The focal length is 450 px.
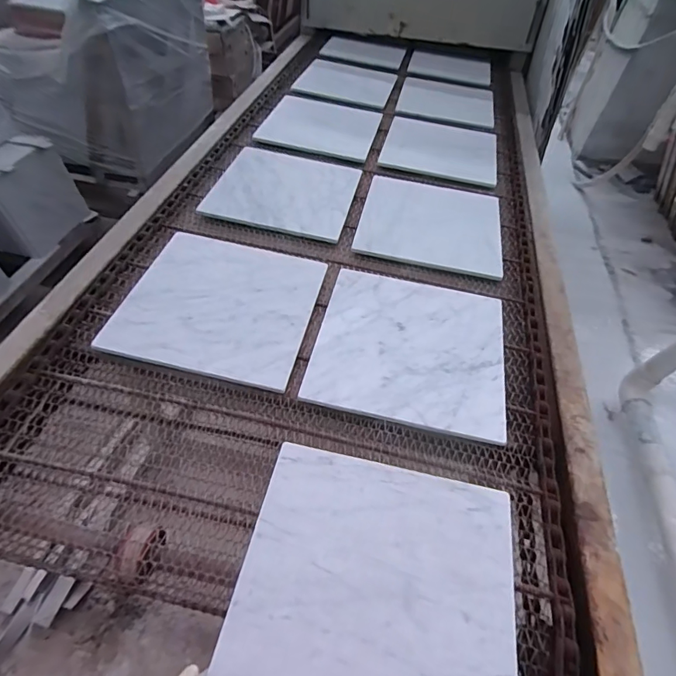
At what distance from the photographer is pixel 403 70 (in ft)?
5.202

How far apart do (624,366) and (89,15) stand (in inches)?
90.24

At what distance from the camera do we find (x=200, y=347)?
696 millimetres

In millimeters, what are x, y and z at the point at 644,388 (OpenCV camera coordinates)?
(993, 164, 1459)

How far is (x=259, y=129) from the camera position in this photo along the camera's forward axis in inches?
47.20

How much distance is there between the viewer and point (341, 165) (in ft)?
3.568

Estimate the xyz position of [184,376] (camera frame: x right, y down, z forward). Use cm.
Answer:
(-22.8, 5.8, 66.8)

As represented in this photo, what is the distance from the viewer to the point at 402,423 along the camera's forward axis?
0.637 m

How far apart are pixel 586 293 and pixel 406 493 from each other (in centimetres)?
188.7

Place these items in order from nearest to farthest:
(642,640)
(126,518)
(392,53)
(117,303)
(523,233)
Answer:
(126,518) → (117,303) → (523,233) → (642,640) → (392,53)

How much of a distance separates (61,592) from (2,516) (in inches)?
26.33

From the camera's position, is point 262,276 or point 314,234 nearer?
point 262,276

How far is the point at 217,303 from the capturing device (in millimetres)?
760

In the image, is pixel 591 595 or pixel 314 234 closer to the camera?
pixel 591 595

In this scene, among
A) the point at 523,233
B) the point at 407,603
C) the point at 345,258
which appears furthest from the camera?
the point at 523,233

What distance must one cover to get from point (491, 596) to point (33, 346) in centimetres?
70.4

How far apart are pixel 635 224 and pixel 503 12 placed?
129.5 cm

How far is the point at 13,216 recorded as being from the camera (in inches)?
58.04

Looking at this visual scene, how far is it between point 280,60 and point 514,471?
1.540m

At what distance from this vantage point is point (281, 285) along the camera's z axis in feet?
2.628

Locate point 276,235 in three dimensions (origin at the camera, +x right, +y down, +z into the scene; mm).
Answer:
(-123, -205, 905)

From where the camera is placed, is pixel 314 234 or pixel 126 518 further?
pixel 314 234

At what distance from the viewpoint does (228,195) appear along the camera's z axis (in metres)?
0.972
